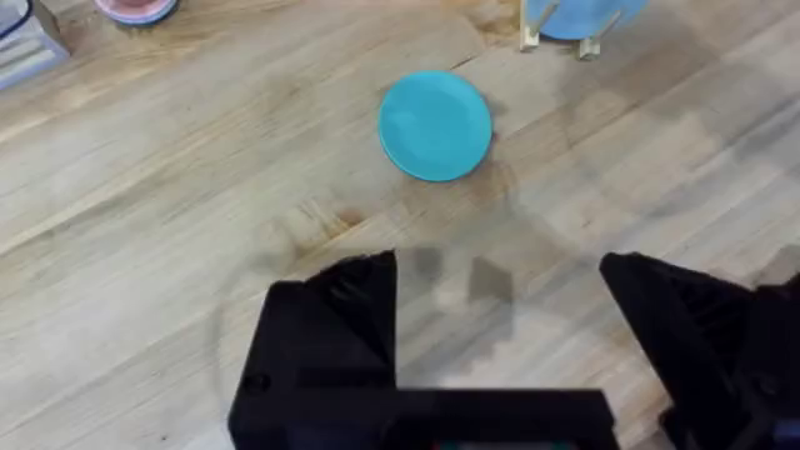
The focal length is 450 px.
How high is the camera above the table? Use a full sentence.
The lens's height over the table is 43.8 centimetres.
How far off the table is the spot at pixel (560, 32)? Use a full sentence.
The spot at pixel (560, 32) is 1.7 centimetres above the table.
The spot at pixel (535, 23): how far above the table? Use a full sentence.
Relative to the table, the height of the spot at pixel (535, 23) is 2.8 centimetres.
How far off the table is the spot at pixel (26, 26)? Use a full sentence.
Measured up from the table, the spot at pixel (26, 26) is at 4.4 centimetres.
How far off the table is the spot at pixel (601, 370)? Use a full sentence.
The spot at pixel (601, 370) is 0.0 centimetres above the table.
